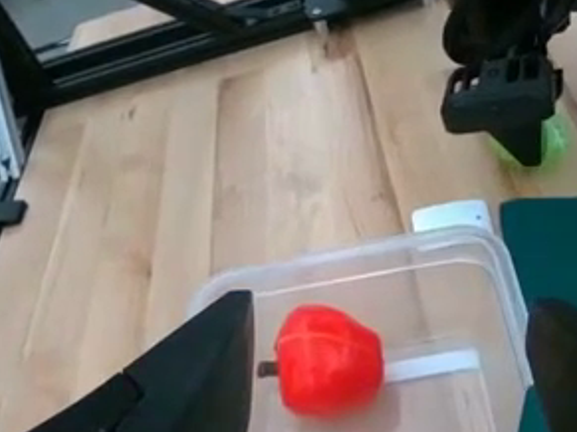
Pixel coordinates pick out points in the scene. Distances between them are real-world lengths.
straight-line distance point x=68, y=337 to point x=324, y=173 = 218 millimetres.
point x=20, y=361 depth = 456 millimetres.
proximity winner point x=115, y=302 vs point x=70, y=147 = Point x=115, y=302.
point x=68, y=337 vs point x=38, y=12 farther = Point x=38, y=12.
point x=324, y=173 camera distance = 495 millimetres.
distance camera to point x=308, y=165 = 506 millimetres.
